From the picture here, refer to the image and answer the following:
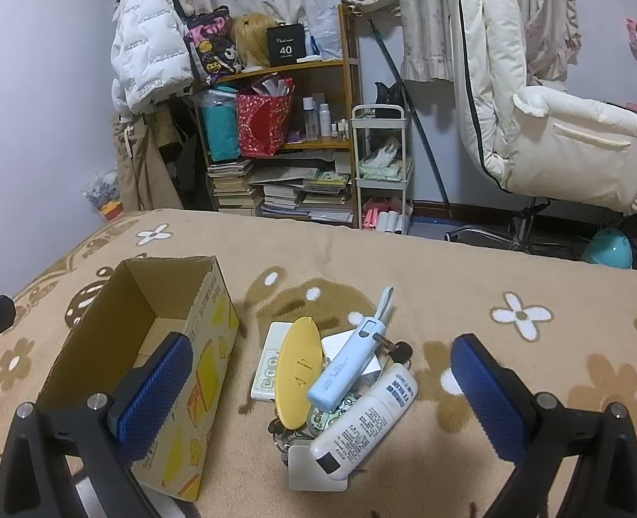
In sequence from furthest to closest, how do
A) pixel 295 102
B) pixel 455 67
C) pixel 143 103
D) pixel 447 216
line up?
1. pixel 447 216
2. pixel 295 102
3. pixel 143 103
4. pixel 455 67

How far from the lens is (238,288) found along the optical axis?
446 millimetres

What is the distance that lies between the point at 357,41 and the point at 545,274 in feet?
3.812

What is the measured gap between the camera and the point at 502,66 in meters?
0.460

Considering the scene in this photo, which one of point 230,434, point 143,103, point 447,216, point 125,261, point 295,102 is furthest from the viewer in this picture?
point 447,216

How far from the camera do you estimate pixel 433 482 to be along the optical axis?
200 mm

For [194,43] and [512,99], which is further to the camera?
[194,43]

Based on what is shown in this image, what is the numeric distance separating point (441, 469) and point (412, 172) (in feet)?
3.987

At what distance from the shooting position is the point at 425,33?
32.87 inches

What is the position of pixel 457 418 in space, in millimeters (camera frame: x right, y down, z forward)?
(137, 159, 249)

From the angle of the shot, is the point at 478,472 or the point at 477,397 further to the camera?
the point at 478,472

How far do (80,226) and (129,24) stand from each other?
969 millimetres

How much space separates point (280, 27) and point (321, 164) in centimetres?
60.0

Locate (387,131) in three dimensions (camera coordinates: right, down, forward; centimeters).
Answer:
(28.8, -52.5, 116.3)

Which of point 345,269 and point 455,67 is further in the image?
point 455,67

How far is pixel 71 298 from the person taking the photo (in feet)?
1.441

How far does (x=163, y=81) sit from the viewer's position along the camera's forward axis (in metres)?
0.811

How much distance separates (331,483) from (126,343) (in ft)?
0.969

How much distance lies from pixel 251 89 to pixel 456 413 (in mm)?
1183

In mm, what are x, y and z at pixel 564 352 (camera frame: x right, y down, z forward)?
(307, 121, 276)

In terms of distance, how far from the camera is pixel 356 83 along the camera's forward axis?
1.068 meters

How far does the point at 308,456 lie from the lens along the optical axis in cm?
21.5

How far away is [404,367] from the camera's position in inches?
11.50
